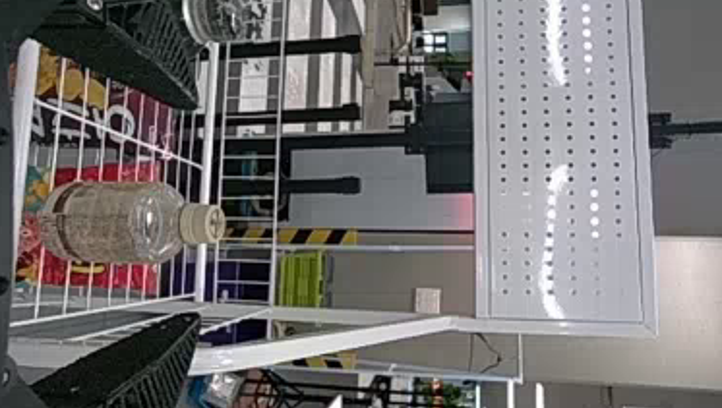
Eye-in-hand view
**Question:** Looking at this photo, what's the depth of point (659, 349)? Roughly is fine.
**Answer:** about 6 ft

**Question:** what is distance between point (721, 291) and point (295, 289)
Roughly is fine.
**Answer:** about 6 ft

**Question:** Distance of point (295, 289) from the lens? Roughly is fine.
**Answer:** about 6 ft

**Question:** What's the z-distance of point (388, 287) from the camera? Roughly is fine.
**Answer:** about 7 ft

**Question:** Estimate, in the real 3D scene, the distance from point (388, 287) to point (659, 349). Roughly is fine.
**Answer:** about 4 ft

**Question:** Camera distance of point (432, 260)? Roughly is fine.
**Answer:** about 7 ft

**Question:** What distance is there between point (668, 364) and point (432, 260)? Roughly is fine.
**Answer:** about 4 ft

